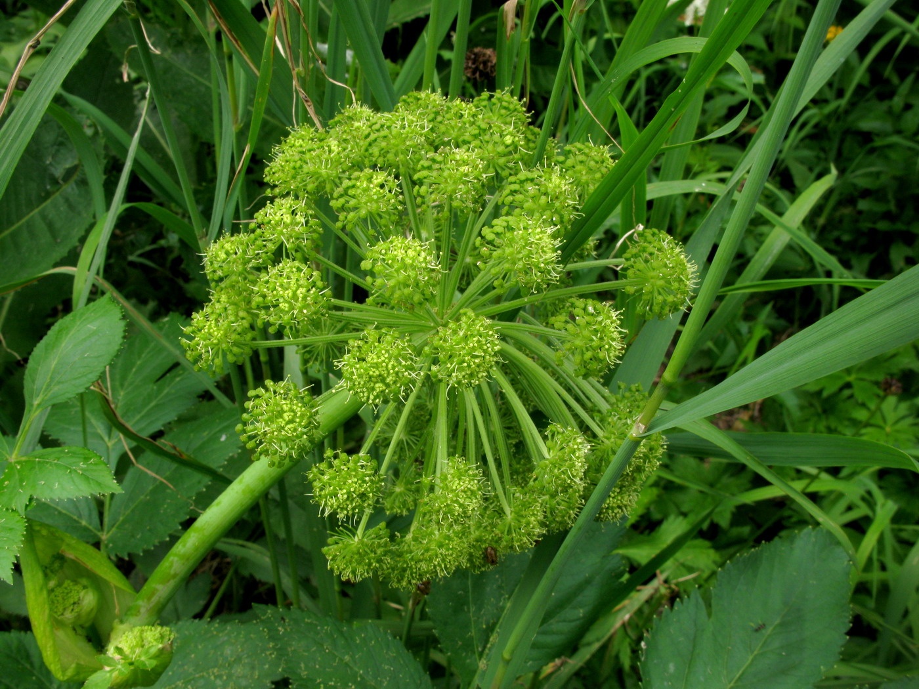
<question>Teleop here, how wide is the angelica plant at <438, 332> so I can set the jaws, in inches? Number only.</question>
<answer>5.9</answer>
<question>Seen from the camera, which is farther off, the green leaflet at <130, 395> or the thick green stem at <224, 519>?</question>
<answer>green leaflet</answer>
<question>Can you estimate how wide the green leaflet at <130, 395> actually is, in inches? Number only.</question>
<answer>1.9</answer>
